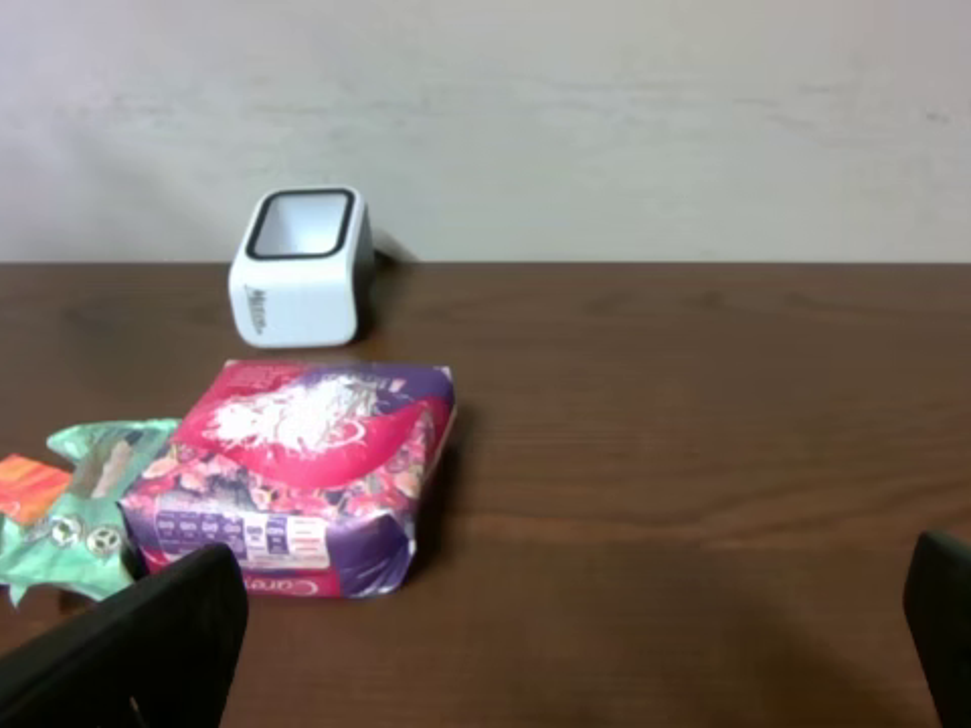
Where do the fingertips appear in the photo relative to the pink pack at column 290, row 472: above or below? below
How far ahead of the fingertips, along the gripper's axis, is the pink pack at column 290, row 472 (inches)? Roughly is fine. 6 inches
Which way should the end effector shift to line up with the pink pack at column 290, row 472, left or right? left
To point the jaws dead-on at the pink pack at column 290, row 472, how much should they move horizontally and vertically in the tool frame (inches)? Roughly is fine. left 5 inches, down 3 inches
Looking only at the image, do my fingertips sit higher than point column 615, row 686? yes
